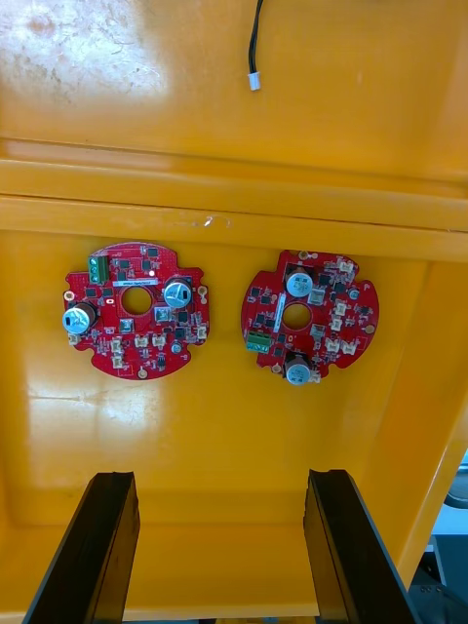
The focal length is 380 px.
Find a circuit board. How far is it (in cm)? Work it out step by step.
Pixel: (161, 338)
Edge pixels: (65, 311), (208, 311)
Apparent span = 208 - 65 = 143 px
Physical span ≈ 8.7 cm
Depth = focal length × physical span / apparent span = 380 × 8.7 / 143 = 23.1 cm
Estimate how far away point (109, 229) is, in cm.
17.2
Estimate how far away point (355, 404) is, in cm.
29.9
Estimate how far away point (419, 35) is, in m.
0.207
